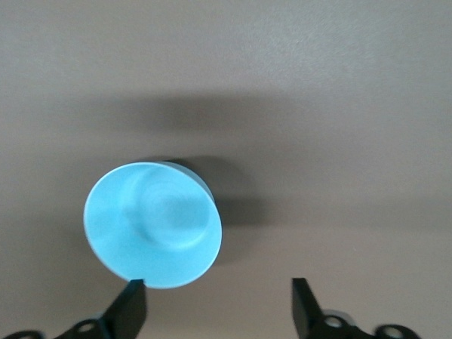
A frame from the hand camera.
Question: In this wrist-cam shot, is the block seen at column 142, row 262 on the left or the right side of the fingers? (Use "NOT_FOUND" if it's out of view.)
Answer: NOT_FOUND

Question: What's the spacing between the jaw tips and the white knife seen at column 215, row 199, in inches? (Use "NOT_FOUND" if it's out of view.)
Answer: NOT_FOUND

Question: How far off is the bowl seen at column 153, row 224 from whoever took this picture, in inches? (Use "NOT_FOUND" if it's out of view.)
Answer: 12.0 inches

